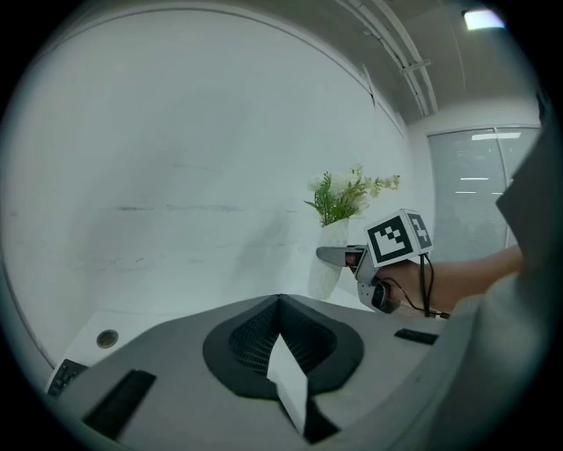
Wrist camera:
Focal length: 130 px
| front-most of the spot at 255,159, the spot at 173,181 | the spot at 173,181 |
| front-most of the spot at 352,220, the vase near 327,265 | the vase near 327,265 |
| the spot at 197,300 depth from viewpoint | 0.335 meters |
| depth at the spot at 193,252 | 0.334 meters |
